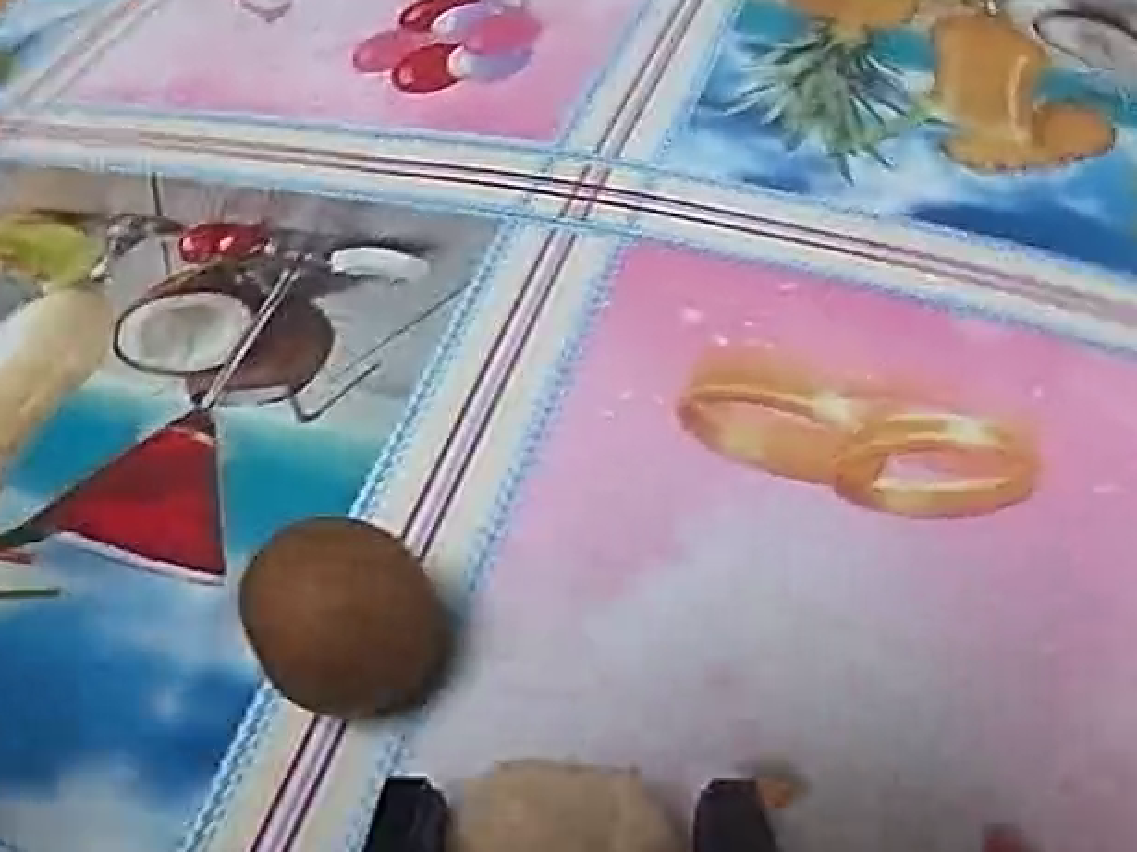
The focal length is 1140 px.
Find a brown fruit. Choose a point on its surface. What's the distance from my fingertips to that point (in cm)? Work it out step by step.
Where the fingertips would meet: pixel (578, 832), depth ≈ 12.9 cm
Brown fruit: pixel (341, 608), depth ≈ 12.4 cm
Forward = object depth - fingertip depth = 12.4 - 12.9 = -0.5 cm
Right of the fingertips ≈ -2.6 cm
Down from the fingertips ≈ -2.7 cm
Total distance = √(forward² + right² + down²) = √((-0.5)² + (-2.6)² + (-2.7)²) = 3.8 cm
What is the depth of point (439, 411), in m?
0.169
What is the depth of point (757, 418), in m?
0.165
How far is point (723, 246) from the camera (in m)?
0.188
